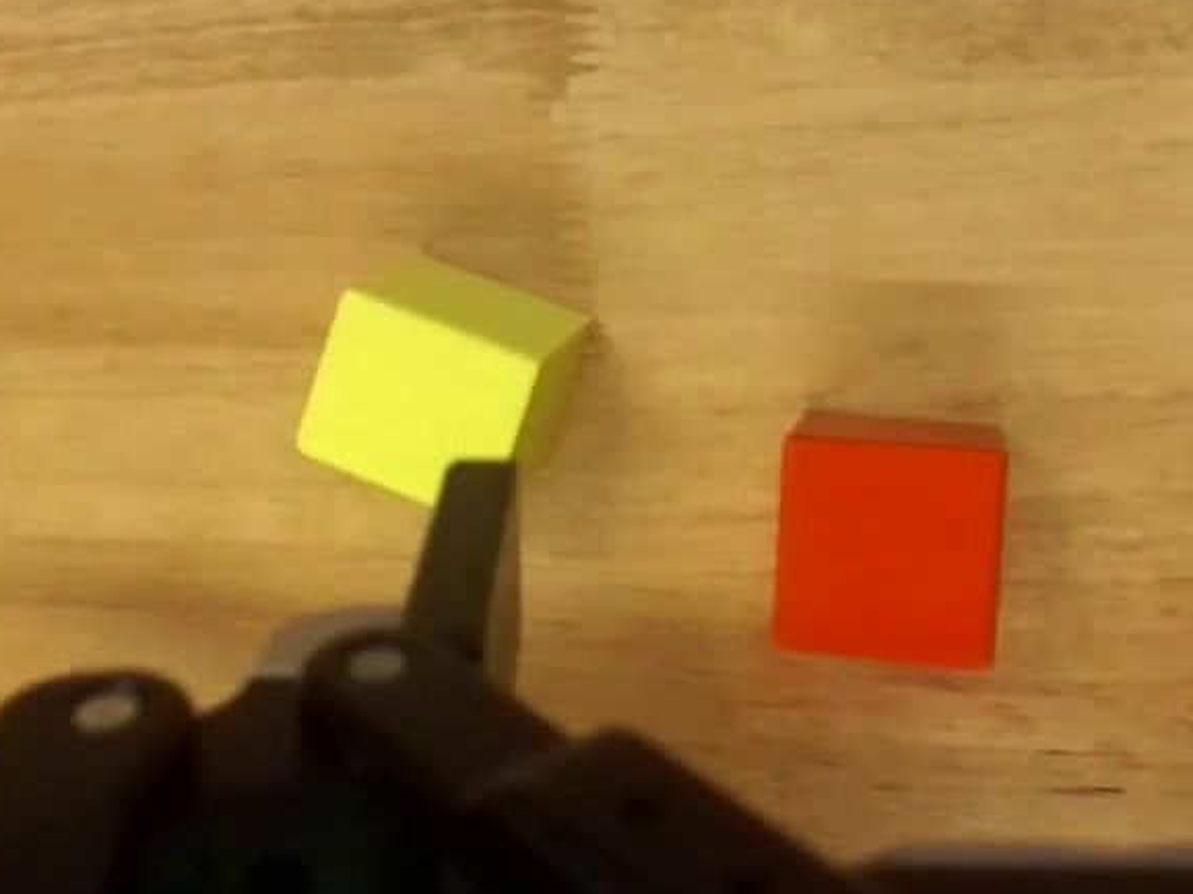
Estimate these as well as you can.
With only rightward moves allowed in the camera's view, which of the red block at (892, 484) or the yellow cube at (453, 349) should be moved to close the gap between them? the yellow cube
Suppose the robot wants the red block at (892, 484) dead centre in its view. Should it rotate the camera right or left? right
